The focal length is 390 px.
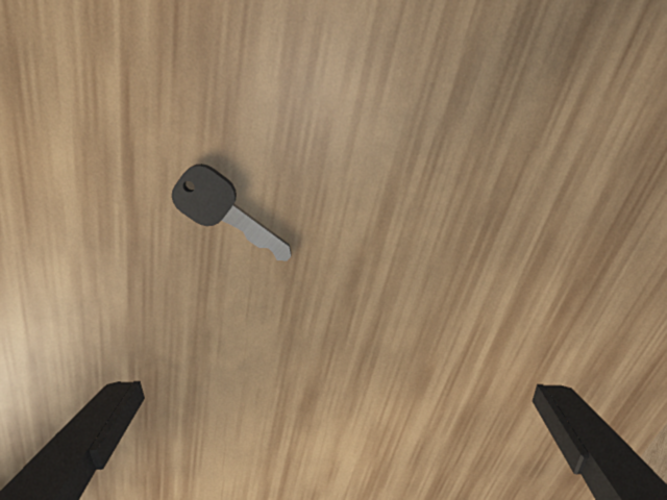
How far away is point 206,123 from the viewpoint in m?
0.129

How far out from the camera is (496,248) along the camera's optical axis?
0.151 metres

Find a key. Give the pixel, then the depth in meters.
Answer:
(221, 206), 0.138 meters

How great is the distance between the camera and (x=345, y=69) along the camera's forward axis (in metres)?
0.123

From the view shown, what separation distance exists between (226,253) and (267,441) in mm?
103

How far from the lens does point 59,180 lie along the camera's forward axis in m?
0.136

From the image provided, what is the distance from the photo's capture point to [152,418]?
0.605 feet

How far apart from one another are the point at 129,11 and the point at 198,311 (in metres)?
0.106

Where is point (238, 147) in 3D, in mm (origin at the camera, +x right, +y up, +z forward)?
(-32, 35, 133)

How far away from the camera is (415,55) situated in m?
0.122

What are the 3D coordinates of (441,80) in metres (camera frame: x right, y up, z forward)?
(0.035, 0.054, 0.125)

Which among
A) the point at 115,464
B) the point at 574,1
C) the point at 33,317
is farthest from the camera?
the point at 115,464

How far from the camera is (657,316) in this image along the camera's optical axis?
16.7 cm

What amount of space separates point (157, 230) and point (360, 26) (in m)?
0.098

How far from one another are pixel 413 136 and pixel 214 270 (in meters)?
0.089

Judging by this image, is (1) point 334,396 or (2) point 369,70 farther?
(1) point 334,396

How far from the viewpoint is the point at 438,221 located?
0.478 feet

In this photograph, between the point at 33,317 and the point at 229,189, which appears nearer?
the point at 229,189
